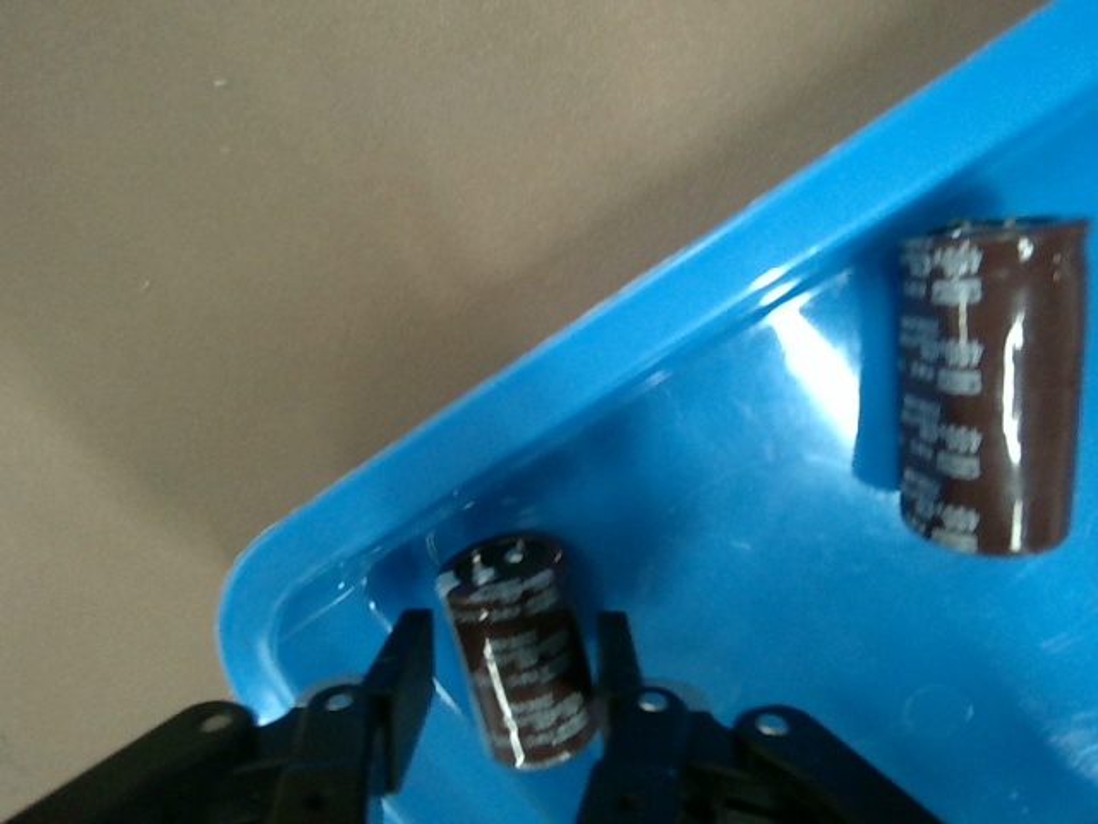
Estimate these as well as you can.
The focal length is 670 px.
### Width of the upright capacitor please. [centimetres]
2.6

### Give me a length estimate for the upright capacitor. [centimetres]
5.2

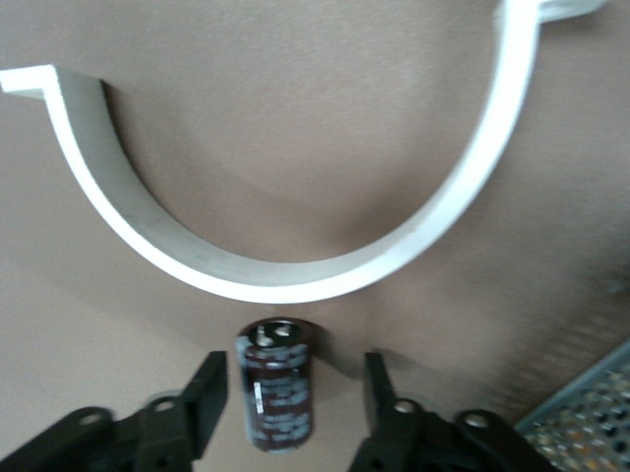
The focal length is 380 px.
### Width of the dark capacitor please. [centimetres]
2.7

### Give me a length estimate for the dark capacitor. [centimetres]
5.3

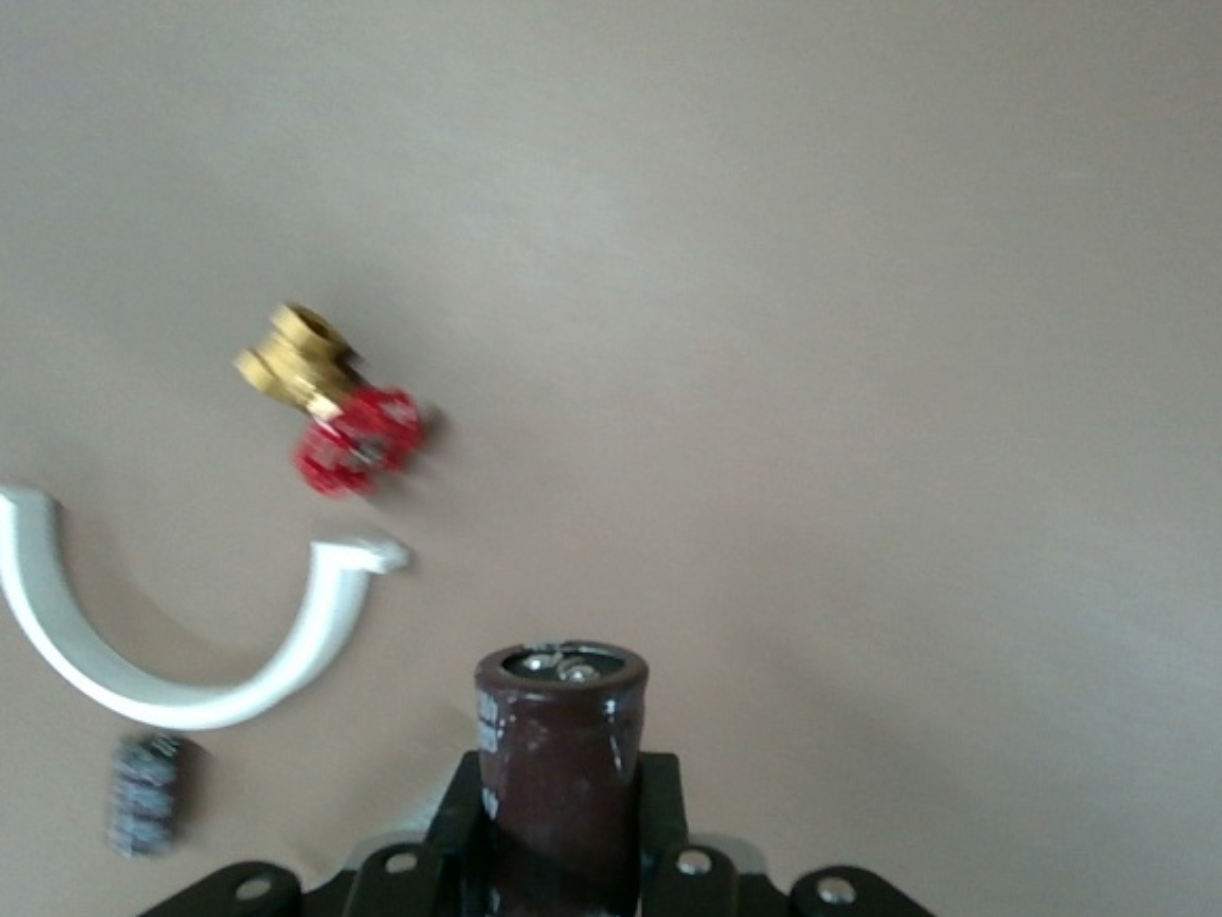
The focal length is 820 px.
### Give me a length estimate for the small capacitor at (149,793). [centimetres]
5.4

